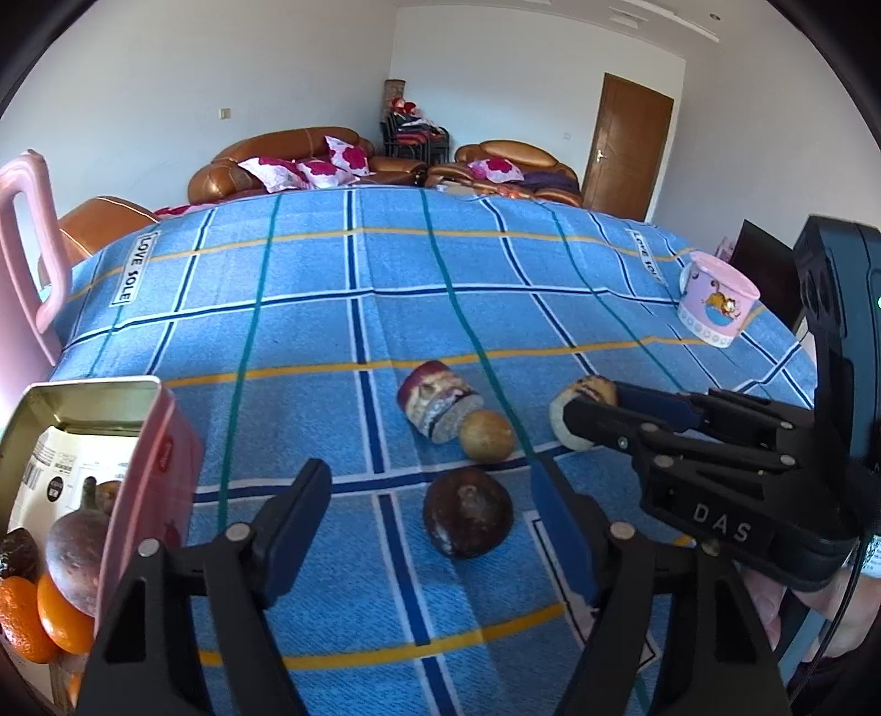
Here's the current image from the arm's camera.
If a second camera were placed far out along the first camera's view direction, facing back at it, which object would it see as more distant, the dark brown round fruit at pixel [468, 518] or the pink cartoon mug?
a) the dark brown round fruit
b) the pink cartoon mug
a)

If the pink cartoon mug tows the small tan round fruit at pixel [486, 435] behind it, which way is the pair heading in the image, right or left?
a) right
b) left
a)

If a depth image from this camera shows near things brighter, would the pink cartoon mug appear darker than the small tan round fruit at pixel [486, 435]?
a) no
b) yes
b)

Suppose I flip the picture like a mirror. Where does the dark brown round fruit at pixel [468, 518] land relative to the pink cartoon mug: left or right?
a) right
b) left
a)

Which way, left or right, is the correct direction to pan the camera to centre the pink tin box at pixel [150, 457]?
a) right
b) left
b)

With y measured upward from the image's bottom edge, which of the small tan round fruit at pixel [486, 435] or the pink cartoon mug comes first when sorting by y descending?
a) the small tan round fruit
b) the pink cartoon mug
b)

